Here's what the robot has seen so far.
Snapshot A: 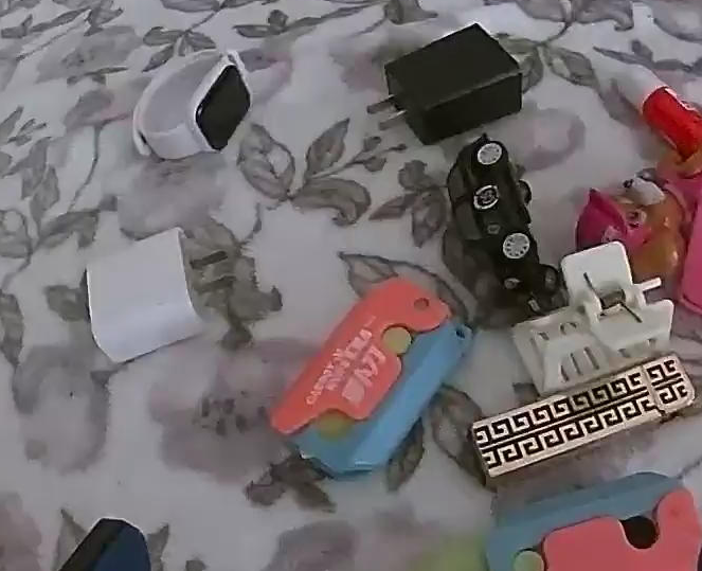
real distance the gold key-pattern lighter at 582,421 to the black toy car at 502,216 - 7.8 cm
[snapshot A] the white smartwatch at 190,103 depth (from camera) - 28.8 cm
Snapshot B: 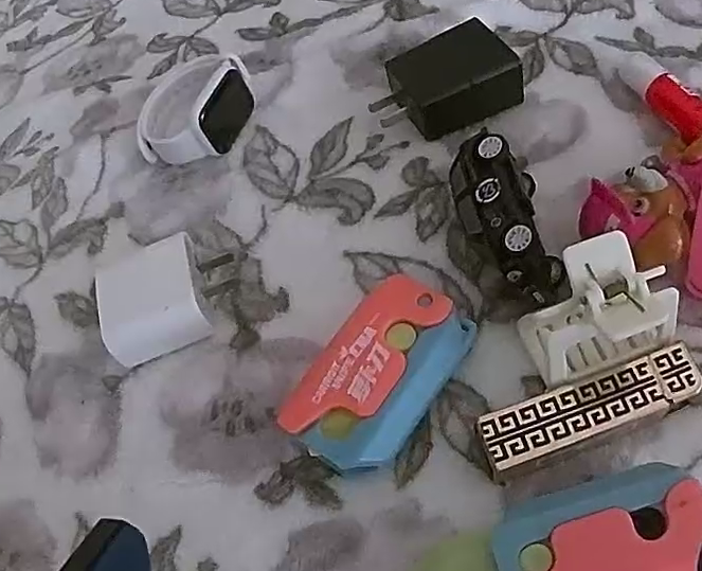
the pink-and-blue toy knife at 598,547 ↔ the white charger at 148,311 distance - 18.0 cm
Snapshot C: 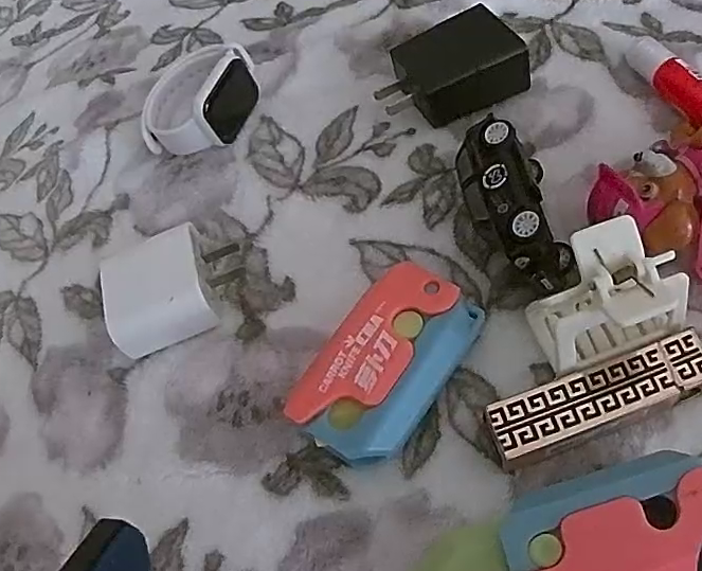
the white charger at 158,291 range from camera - 24.4 cm
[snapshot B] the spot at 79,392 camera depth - 25.9 cm
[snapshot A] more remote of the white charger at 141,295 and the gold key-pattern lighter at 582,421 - the white charger
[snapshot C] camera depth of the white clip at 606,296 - 18.6 cm
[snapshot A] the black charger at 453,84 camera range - 27.6 cm
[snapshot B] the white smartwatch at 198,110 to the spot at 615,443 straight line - 22.7 cm
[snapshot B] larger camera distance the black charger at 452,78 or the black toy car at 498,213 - the black charger
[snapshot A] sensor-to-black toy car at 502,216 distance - 23.0 cm
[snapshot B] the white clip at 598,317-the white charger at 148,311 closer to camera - the white clip
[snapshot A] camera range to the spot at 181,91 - 30.3 cm
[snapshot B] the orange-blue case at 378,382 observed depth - 21.5 cm
